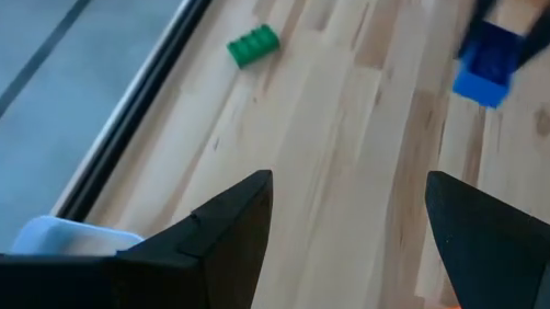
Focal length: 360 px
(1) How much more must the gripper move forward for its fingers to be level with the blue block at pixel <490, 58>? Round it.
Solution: Approx. 15 cm
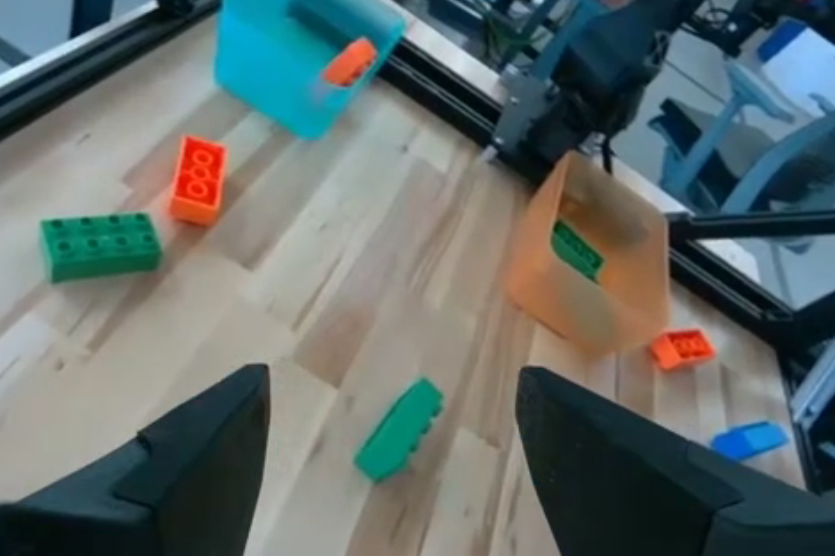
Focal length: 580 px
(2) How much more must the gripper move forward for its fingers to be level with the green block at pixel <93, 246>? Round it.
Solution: Approx. 24 cm
